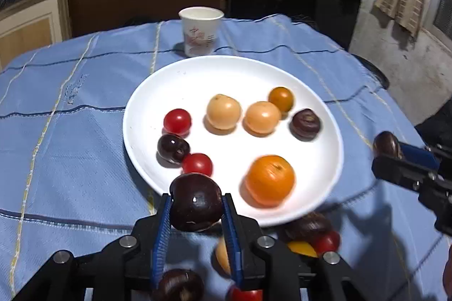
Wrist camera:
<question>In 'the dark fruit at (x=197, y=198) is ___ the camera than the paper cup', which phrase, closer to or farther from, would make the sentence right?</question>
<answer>closer to</answer>
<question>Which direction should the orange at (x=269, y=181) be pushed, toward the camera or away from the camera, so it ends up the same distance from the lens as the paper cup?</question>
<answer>away from the camera</answer>
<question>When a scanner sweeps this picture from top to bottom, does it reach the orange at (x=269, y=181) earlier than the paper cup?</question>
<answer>no</answer>
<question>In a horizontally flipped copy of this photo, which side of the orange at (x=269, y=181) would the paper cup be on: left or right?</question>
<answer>right</answer>
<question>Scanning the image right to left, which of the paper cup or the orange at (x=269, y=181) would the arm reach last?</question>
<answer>the paper cup</answer>
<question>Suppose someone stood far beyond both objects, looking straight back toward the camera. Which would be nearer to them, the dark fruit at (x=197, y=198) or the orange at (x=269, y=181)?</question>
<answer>the orange</answer>
